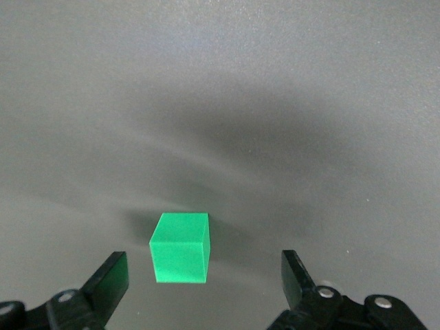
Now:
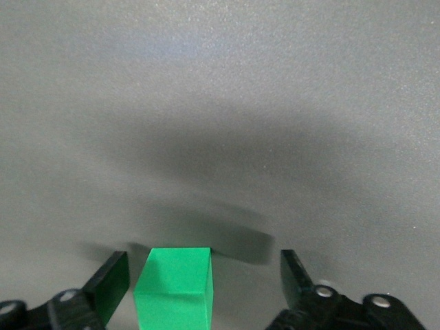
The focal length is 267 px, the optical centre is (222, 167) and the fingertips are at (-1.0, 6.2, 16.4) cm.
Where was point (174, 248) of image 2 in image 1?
[180, 213]
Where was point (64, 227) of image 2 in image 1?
[90, 190]
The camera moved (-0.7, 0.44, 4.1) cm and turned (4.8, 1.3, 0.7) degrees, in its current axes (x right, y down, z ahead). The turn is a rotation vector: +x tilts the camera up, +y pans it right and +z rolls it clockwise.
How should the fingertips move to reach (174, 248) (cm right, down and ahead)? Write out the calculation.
In image 1: (180, 213)
Lens distortion: small
Corrected for the turn = (180, 213) rotated by (-4.8, -1.3, -0.7) degrees = (174, 237)
Parallax in y = 237 - 248 = -11 px
Pixels from centre = 237 - 167 = 70 px
Depth = (focal length * move down - pixels from centre * move ahead) / parallax = (267 * 0.44 - 70 * 4.1) / (-11) = (117.48 - 287) / (-11) = -169.52 / (-11) = 15.4 cm
Right of the camera = (x - centre x) * depth / focal length = (174 - 222) * 15.4 / 267 = -2.8 cm
Down from the camera = (y - centre y) * depth / focal length = (248 - 167) * 15.4 / 267 = 4.7 cm
From the fingertips = (right, down, depth) - fingertips = (-2.8, 4.7, 15.4) - (-1.0, 6.2, 16.4) = (-1.8, -1.5, -1.0) cm
Between the fingers? maybe
